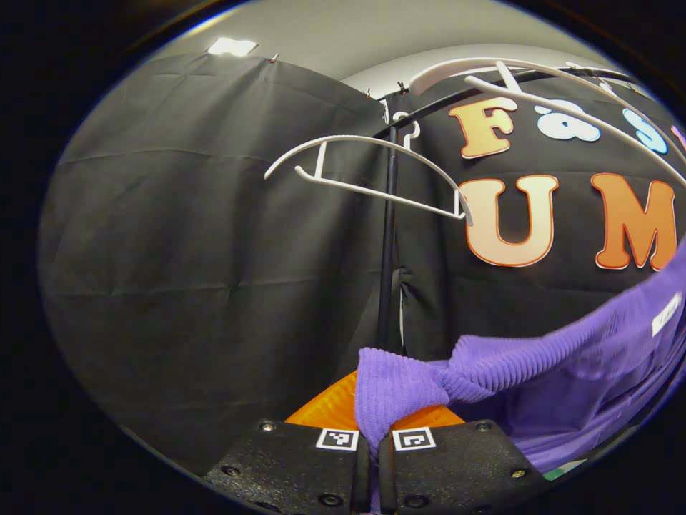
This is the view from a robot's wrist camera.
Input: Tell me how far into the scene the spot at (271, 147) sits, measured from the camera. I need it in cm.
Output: 60.1 cm from the camera.
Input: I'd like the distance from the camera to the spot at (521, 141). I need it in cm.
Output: Roughly 47.9 cm.
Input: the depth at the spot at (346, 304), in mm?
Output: Looks like 734 mm.
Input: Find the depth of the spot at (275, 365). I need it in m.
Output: 0.560 m from the camera.
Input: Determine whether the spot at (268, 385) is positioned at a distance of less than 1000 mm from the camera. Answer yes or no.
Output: Yes
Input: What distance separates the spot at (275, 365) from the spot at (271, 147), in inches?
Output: Around 28.1 in.
